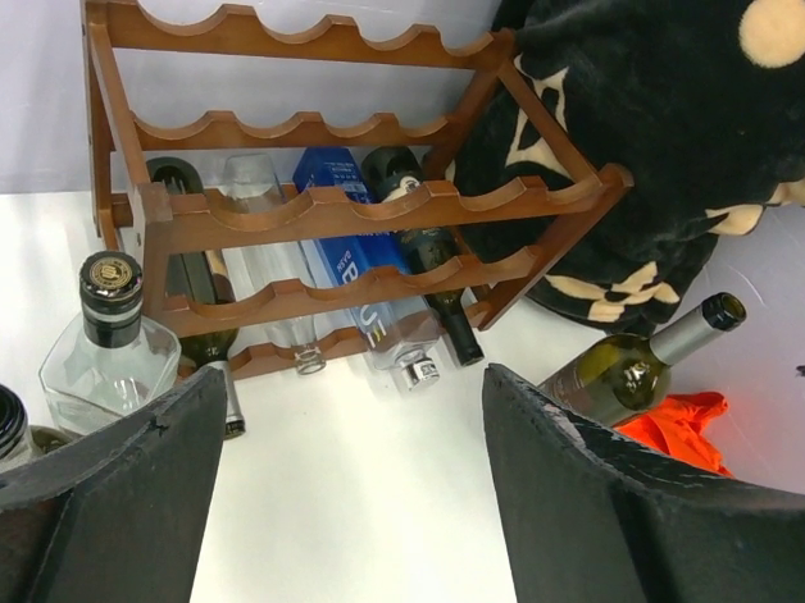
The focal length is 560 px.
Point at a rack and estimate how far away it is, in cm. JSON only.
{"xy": [157, 224], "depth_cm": 30.9}
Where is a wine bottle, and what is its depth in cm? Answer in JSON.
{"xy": [390, 165], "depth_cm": 69.5}
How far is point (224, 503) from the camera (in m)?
0.49
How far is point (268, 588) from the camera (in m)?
0.47
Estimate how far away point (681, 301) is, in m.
0.73
